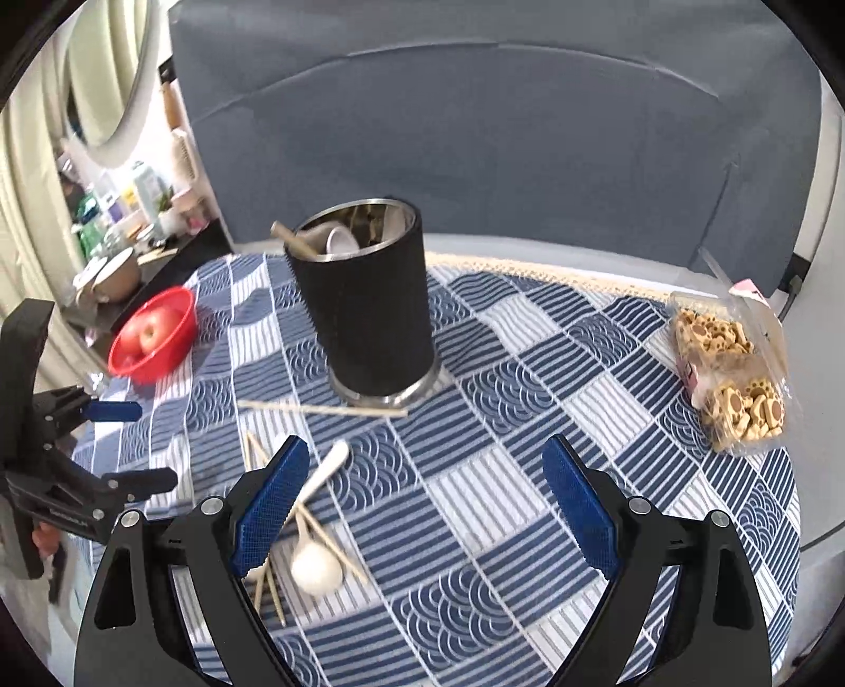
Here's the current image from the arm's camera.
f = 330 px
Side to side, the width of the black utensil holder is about 9.7cm.
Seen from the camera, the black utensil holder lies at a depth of 23.4cm.
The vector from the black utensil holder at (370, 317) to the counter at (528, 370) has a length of 17.7cm.
